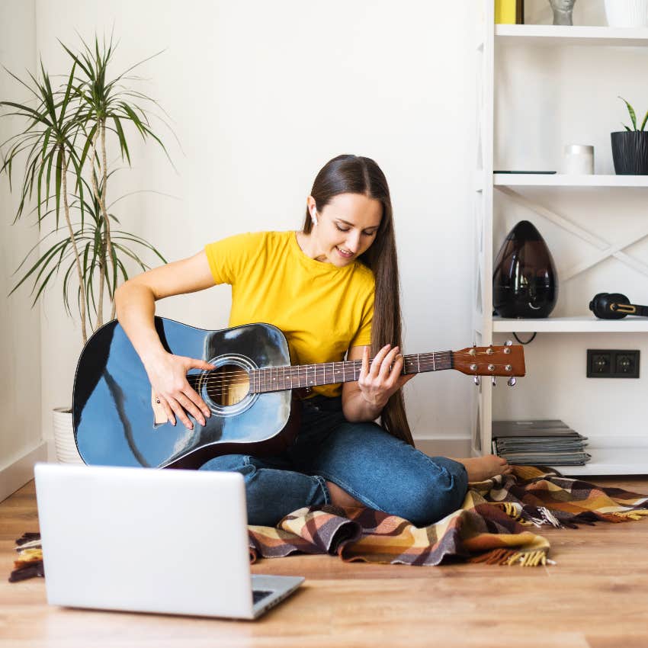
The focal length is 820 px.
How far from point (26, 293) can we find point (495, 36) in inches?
59.9

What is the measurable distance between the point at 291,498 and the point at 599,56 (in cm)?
163

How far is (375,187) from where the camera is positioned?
179 centimetres

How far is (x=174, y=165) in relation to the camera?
2.45m

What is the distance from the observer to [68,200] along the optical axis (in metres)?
2.47

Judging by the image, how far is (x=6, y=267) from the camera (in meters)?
2.29

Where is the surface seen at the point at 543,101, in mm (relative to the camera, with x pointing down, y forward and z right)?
(-670, 2475, 660)

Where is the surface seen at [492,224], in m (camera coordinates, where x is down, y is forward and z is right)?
(-0.29, 2.43, 0.50)

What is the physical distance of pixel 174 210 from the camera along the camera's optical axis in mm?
2465

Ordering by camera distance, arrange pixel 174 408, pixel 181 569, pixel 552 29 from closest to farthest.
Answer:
pixel 181 569, pixel 174 408, pixel 552 29

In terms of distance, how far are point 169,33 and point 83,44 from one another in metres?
0.26

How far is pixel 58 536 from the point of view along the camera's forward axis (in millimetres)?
1259

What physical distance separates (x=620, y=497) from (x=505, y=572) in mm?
664

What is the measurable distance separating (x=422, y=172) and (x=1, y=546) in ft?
5.00

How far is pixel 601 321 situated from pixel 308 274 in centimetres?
88

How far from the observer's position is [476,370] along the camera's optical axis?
1704mm

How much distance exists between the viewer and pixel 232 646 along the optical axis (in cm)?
122

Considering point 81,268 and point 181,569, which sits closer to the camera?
point 181,569

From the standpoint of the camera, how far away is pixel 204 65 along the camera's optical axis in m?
2.43

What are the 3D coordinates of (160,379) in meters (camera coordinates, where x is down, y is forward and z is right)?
(0.12, 1.78, -0.35)

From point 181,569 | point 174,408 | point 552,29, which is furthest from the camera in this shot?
point 552,29

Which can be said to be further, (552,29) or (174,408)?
(552,29)
